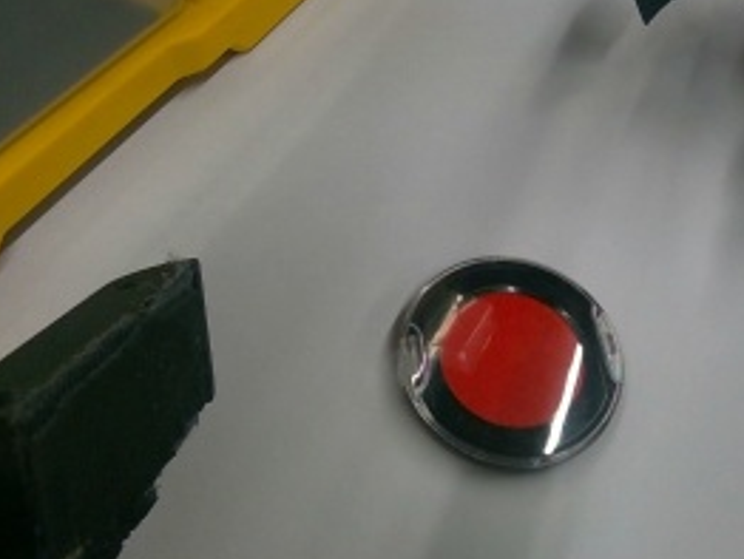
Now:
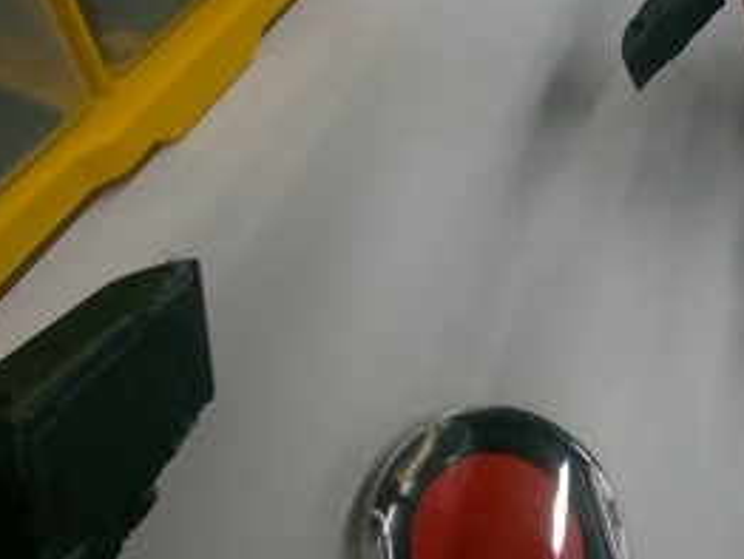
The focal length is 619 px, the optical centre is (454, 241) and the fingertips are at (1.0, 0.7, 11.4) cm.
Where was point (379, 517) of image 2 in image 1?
[413, 330]
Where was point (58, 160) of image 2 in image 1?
[152, 49]
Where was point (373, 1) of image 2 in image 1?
out of view
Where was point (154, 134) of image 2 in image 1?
[230, 41]
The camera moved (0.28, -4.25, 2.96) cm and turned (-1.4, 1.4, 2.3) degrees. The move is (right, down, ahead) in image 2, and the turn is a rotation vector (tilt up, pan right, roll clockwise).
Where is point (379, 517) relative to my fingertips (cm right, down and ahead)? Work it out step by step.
Same point in image 1: (413, 330)
Lens distortion: small
Without the rotation = (413, 330) rotated by (1.4, -1.4, -2.3) degrees = (401, 317)
Shift in y = 317 - 517 = -200 px
Pixels from centre = 317 - 241 = 76 px
Depth = (focal length × move down - pixels from centre × move ahead) / shift = (619 × (-4.25) - 76 × 2.96) / (-200) = (-2630.75 - 224.96) / (-200) = -2855.71 / (-200) = 14.3 cm
Right of the camera = (x - centre x) × depth / focal length = (379 - 454) × 14.3 / 619 = -1.7 cm
Down from the camera = (y - centre y) × depth / focal length = (517 - 241) × 14.3 / 619 = 6.4 cm
Offset = (right, down, depth) - fingertips = (-1.7, 6.4, 14.3) - (1.0, 0.7, 11.4) = (-2.7, 5.7, 2.9) cm
Would closing now pinch that exact spot? no
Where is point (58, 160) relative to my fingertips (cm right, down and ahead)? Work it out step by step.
Same point in image 1: (152, 49)
Lens distortion: small
Without the rotation = (152, 49) rotated by (1.4, -1.4, -2.3) degrees = (123, 43)
Shift in y = 43 - 160 = -117 px
Pixels from centre = 43 - 241 = -198 px
Depth = (focal length × move down - pixels from centre × move ahead) / shift = (619 × (-4.25) - (-198) × 2.96) / (-117) = (-2630.75 - (-586.08)) / (-117) = -2044.67 / (-117) = 17.5 cm
Right of the camera ≈ -11.4 cm
Down from the camera ≈ -2.3 cm
Offset = (right, down, depth) - fingertips = (-11.4, -2.3, 17.5) - (1.0, 0.7, 11.4) = (-12.4, -3.0, 6.1) cm
Would closing now pinch that exact spot? no
